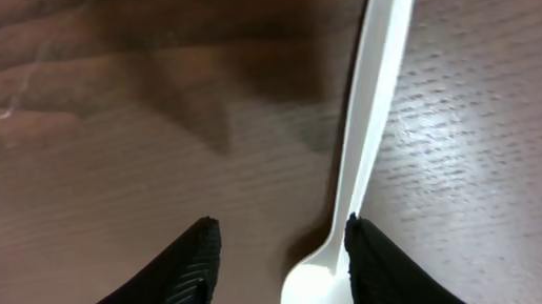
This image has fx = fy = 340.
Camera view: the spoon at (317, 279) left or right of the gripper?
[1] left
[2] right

[2]

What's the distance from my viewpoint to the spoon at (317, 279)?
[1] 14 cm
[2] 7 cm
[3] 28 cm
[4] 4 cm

[1]

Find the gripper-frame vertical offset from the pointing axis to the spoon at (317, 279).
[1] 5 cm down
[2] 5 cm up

[1]

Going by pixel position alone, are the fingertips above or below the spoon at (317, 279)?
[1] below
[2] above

[2]

